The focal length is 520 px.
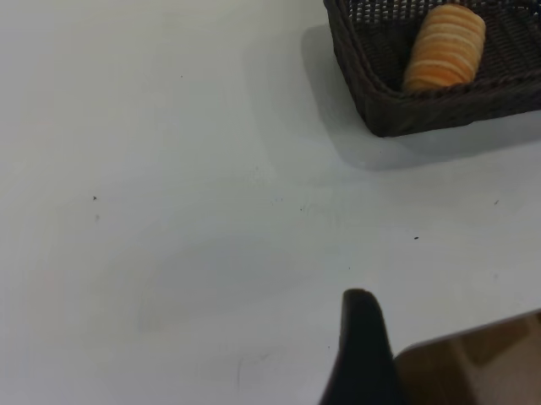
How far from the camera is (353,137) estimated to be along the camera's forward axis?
1.706 ft

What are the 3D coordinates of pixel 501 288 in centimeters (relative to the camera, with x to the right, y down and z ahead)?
(19.4, 6.9, 45.0)

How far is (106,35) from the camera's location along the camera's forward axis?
577mm

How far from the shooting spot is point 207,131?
20.51 inches

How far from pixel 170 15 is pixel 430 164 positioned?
0.34 m

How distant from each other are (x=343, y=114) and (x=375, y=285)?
18.5cm

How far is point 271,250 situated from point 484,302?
18.7 cm

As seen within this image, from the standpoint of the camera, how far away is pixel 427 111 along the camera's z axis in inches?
17.48

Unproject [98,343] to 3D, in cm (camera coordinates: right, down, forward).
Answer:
(-14.4, 11.0, 42.4)

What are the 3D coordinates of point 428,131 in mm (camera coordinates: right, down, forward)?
(153, -78, 524)

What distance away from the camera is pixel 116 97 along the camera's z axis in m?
0.54

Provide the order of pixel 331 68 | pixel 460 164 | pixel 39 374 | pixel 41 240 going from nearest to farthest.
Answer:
1. pixel 39 374
2. pixel 41 240
3. pixel 460 164
4. pixel 331 68

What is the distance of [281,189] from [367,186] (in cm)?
8.2

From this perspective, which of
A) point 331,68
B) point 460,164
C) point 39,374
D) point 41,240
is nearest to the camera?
point 39,374

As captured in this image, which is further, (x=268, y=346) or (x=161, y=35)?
(x=161, y=35)

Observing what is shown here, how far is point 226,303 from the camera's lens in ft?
1.44

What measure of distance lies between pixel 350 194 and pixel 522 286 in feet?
0.55

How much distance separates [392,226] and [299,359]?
0.15m

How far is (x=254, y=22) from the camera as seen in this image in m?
0.59

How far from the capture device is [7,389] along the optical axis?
40.7 cm

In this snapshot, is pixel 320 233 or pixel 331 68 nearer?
pixel 320 233

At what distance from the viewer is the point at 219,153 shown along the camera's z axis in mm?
509

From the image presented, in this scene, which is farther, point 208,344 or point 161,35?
point 161,35
